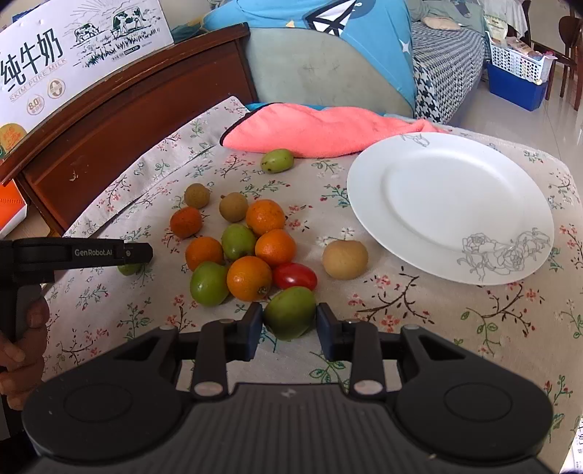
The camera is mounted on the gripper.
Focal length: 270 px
**In the image, should the white plate seen at (448,204) move up or down to reach the pink towel seen at (321,131)?**
Up

**Relative to the brown fruit seen at (345,259), tell me if the white plate seen at (448,204) is right or left in the image.**
Right

**Toward the white plate seen at (448,204) in the image: is the dark wooden headboard seen at (128,120) moved up or down?**
Down

**Does the brown fruit seen at (345,259) appear to the left or to the right of the dark wooden headboard seen at (128,120) in the frame?**
Right

**Image question: is the brown fruit seen at (345,259) up or down from the dark wooden headboard seen at (128,120)?**
Down

